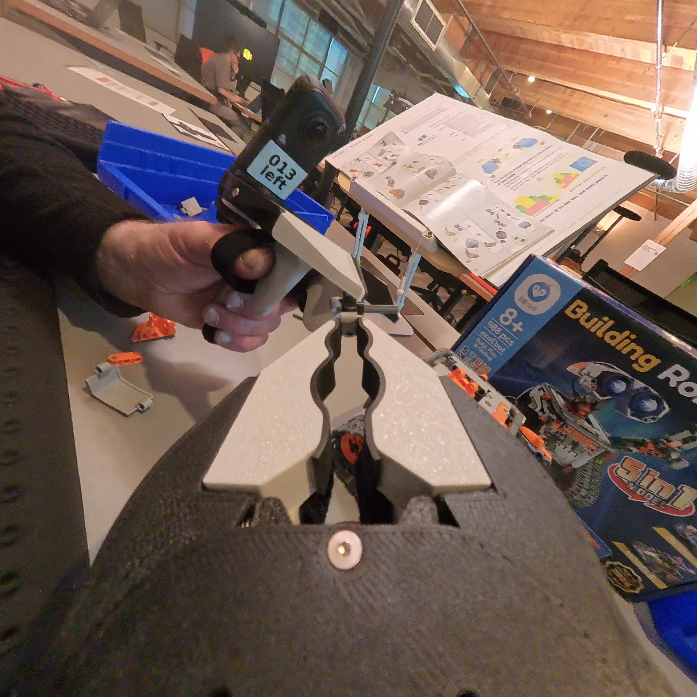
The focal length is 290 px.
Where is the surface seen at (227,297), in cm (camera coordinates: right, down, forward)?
(-8.7, -3.6, 21.0)

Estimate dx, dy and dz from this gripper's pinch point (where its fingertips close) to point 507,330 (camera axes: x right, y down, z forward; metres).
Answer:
(0.196, -0.008, 0.210)

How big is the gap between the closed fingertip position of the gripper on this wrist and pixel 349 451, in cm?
16.2

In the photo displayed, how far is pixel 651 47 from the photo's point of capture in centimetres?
318.1

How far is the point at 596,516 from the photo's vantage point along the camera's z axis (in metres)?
0.318

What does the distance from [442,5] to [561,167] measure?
6.720 metres

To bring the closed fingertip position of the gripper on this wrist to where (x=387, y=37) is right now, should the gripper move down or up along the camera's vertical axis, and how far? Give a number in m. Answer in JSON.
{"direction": "up", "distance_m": 0.971}

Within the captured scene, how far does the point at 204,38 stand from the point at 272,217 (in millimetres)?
7045

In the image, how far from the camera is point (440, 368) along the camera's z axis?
10.85 inches

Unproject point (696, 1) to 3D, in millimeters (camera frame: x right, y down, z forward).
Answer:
(3329, -3315, 2798)

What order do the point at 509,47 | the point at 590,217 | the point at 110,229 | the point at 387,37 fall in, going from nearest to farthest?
1. the point at 110,229
2. the point at 590,217
3. the point at 387,37
4. the point at 509,47

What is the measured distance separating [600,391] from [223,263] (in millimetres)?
372

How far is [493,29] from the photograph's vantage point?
4756 millimetres

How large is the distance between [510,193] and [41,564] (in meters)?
0.593

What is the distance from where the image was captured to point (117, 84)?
109.5cm

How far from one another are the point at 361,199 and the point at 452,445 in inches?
20.22

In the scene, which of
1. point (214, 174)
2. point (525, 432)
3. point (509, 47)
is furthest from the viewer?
point (509, 47)

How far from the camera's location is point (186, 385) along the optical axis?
266 mm

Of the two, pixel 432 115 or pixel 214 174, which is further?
pixel 432 115

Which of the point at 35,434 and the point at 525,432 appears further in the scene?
the point at 525,432

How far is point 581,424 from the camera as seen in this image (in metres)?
0.318

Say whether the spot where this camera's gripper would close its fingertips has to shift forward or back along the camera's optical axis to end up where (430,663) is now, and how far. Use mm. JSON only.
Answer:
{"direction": "back", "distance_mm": 114}

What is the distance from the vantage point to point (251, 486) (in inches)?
2.48

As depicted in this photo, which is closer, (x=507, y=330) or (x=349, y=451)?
(x=349, y=451)

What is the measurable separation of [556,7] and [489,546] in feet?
19.683

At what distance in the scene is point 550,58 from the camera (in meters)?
4.603

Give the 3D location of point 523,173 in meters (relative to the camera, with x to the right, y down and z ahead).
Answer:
(0.270, -0.269, 0.450)
